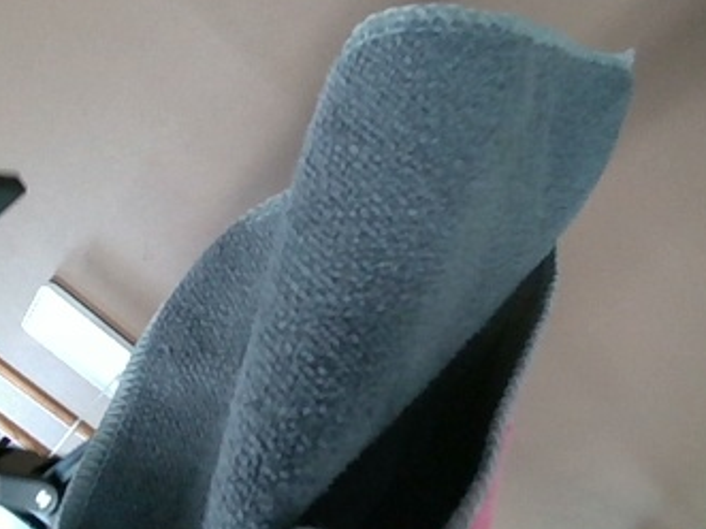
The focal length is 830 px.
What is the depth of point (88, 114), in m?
0.68
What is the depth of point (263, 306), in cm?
16.9
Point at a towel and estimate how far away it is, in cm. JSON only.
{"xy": [306, 419], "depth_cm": 16.0}
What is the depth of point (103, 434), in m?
0.18
